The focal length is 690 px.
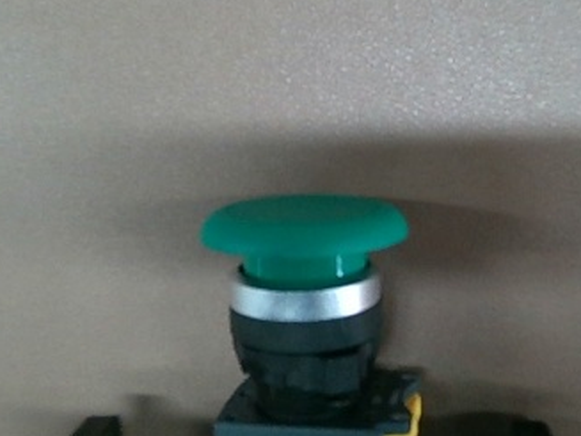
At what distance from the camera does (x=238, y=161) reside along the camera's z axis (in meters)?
0.152

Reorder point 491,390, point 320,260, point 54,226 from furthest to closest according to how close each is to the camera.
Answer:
point 54,226
point 491,390
point 320,260

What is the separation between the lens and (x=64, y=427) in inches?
6.75

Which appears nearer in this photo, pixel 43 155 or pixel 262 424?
pixel 262 424

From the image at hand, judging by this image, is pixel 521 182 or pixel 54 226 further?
pixel 54 226

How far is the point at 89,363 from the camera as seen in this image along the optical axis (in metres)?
0.168

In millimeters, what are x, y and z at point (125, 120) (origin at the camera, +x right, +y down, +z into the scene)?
(-37, -22, 158)

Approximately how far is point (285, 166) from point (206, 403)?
57 mm

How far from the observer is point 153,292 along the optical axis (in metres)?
0.161

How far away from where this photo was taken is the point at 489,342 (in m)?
0.143

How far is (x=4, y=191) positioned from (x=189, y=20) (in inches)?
2.35

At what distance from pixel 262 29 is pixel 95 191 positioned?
0.174 feet

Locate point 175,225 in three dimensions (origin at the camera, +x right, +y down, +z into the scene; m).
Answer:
(-0.025, 0.001, 0.158)

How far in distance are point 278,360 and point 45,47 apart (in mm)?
90

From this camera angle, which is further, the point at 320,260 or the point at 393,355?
the point at 393,355

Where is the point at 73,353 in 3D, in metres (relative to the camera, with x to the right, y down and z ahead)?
(-0.050, 0.031, 0.168)

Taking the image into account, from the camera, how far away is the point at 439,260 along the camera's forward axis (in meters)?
0.144

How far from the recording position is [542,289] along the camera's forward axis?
0.139 metres

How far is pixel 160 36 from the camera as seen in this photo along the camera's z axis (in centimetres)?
15.4

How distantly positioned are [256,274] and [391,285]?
0.035 m

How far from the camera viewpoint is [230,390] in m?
0.160

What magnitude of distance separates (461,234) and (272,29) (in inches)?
2.33

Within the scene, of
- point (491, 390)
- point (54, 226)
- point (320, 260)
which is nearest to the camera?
point (320, 260)
